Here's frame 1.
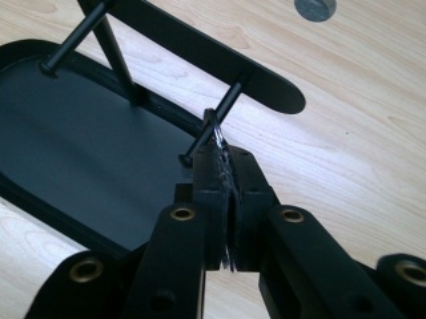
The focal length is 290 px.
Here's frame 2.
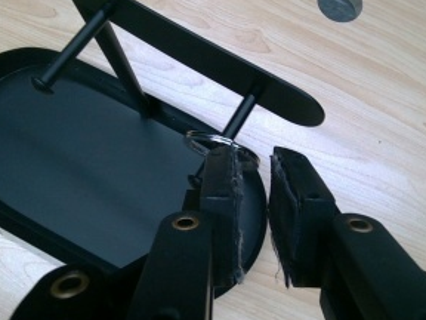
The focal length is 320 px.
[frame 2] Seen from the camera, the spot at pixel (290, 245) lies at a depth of 0.082 m.
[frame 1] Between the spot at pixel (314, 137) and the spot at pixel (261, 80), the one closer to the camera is the spot at pixel (261, 80).
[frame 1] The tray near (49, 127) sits 0.291 m from the camera.
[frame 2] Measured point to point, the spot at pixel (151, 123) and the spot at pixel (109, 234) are 0.108 m apart.
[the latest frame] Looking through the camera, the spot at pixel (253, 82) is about 0.111 m away.
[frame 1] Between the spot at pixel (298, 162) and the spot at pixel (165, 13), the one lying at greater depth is the spot at pixel (298, 162).
